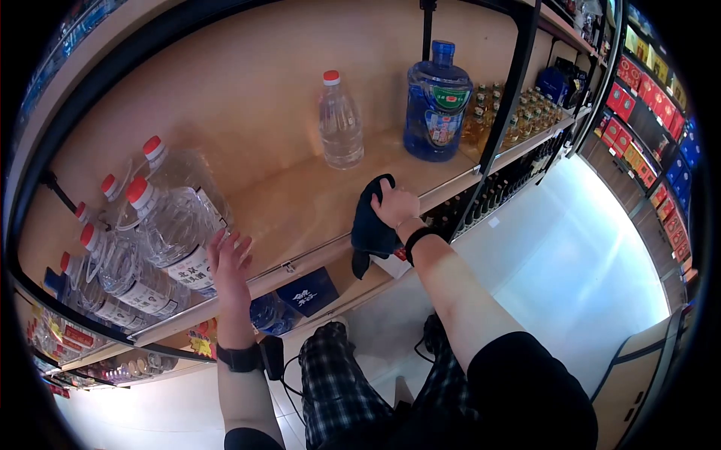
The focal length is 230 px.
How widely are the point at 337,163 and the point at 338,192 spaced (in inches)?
4.48

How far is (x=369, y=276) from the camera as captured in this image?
100.6 centimetres

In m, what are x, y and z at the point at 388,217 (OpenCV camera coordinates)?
(0.065, 0.001, 0.473)

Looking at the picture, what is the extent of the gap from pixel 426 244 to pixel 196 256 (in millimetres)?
386

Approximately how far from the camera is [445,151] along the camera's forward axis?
672mm

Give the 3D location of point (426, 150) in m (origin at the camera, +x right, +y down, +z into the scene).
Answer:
(0.216, -0.205, 0.668)

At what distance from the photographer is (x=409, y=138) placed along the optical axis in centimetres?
65.0

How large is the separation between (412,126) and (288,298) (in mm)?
664

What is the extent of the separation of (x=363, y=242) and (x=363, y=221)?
0.044m

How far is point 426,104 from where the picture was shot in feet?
1.682

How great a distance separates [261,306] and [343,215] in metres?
0.439

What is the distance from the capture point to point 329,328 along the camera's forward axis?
69.1cm

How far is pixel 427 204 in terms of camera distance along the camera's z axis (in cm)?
60.4

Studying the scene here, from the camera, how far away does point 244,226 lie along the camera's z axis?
1.857 feet

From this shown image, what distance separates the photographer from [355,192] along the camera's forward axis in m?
0.603

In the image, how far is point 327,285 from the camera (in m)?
0.800

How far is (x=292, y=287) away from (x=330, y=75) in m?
0.598

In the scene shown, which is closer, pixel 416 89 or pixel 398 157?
pixel 416 89

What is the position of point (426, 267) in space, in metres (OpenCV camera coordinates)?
(0.105, 0.077, 0.331)
